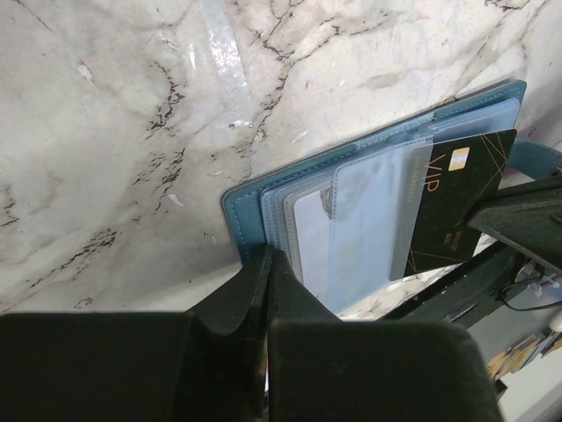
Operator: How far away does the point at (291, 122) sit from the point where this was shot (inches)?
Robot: 4.8 in
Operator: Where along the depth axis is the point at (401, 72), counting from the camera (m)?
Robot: 0.134 m
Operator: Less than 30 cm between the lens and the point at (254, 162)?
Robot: yes
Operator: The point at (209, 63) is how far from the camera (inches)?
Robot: 3.9 in
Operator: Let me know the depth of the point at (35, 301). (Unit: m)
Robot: 0.113 m
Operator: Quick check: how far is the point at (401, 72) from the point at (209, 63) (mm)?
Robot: 78 mm
